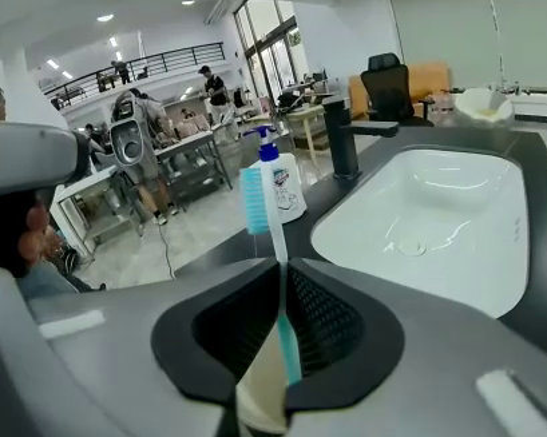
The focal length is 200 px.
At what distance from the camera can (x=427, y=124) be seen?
1383 millimetres

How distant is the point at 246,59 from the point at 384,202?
20.221 ft

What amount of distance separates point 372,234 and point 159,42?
6.592m

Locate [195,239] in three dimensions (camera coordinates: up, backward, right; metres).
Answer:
(-0.253, -2.203, -0.842)

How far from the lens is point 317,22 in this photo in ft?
10.362

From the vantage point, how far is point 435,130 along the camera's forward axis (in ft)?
1.642

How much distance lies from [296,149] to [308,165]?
797mm

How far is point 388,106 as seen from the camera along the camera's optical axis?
1.672m

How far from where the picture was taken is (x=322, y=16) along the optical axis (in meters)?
2.982

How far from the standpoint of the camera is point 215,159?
2976 millimetres

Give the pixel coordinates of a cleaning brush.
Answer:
[260,397]

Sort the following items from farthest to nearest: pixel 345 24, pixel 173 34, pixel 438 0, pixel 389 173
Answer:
pixel 173 34 → pixel 345 24 → pixel 438 0 → pixel 389 173

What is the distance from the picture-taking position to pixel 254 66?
15.248 ft

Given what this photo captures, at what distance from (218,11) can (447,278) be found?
20.935ft

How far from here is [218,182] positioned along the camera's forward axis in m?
3.207

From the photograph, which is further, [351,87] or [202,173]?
[351,87]

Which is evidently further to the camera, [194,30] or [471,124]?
[194,30]

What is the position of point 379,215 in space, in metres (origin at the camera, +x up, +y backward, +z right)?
(-0.002, -0.424, 0.235)
